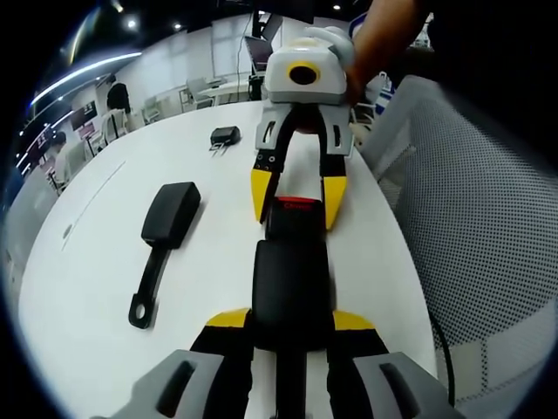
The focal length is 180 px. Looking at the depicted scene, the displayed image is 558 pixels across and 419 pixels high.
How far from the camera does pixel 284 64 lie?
4.54 inches

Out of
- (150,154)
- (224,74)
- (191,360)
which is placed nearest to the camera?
(191,360)

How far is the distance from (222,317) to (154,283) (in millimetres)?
94

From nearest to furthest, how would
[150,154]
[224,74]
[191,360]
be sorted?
[191,360] → [150,154] → [224,74]

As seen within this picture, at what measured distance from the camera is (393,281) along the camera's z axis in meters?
0.13

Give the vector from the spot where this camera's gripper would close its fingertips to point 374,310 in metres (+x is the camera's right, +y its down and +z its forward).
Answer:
(0.063, 0.008, 0.002)

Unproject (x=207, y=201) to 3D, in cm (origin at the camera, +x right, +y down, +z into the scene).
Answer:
(-9.2, -2.5, 20.0)

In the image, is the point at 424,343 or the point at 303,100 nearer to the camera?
the point at 424,343

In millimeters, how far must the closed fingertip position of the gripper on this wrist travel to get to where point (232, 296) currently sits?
47

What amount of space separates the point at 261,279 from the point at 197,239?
93 millimetres

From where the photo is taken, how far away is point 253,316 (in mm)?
97

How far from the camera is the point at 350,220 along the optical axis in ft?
0.58

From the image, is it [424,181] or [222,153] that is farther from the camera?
[222,153]

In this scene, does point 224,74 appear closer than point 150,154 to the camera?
No

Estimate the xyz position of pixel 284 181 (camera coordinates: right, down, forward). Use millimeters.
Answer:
(-3, -50, 223)

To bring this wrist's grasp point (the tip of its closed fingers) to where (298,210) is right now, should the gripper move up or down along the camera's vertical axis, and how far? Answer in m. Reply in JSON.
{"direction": "up", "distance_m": 0.068}

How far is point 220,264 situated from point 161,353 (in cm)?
9.5

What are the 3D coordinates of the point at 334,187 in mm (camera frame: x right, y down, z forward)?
(42, -31, 159)

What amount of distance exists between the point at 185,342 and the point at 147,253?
0.339 ft

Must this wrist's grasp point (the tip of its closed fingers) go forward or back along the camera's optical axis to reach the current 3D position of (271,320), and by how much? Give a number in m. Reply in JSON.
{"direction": "back", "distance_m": 0.021}

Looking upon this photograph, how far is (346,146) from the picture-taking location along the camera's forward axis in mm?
160

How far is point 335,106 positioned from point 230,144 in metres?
0.21

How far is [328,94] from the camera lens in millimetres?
141

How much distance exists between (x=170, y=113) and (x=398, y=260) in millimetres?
4705

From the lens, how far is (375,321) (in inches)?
4.39

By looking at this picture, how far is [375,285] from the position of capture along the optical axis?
0.432ft

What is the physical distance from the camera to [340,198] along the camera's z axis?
0.16 meters
